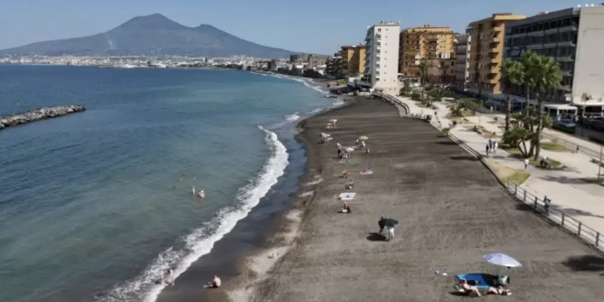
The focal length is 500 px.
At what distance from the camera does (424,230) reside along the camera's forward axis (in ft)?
88.5

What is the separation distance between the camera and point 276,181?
41.6 meters

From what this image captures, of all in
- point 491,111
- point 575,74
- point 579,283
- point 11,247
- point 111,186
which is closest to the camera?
point 579,283

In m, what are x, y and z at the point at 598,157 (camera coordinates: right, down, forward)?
(25.69, 0.59, 43.00)

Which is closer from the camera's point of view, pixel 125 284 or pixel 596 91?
pixel 125 284

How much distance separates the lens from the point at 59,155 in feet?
176

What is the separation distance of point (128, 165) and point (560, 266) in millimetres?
38616

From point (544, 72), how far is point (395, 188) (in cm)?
1906

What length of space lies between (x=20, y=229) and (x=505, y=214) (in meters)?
28.6

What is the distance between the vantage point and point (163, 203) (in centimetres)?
3544

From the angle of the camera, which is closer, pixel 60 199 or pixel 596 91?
pixel 60 199

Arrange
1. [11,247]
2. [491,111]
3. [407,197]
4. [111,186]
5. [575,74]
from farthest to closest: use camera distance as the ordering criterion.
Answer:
[491,111]
[575,74]
[111,186]
[407,197]
[11,247]

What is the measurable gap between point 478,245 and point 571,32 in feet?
178

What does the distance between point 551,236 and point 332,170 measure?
2134cm

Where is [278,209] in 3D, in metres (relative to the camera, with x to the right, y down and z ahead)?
(-1.64, 3.99, 34.06)

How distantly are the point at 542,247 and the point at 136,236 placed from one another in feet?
70.8

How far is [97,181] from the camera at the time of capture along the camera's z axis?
4156cm

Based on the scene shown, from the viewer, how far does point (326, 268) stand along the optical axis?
2300 centimetres

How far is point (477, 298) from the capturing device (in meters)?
19.3

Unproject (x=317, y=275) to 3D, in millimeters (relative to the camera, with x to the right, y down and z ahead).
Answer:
(689, 5593, 22297)

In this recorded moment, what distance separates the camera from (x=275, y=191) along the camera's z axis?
38781 mm

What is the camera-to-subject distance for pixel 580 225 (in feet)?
80.1

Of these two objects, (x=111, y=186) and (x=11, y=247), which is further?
(x=111, y=186)
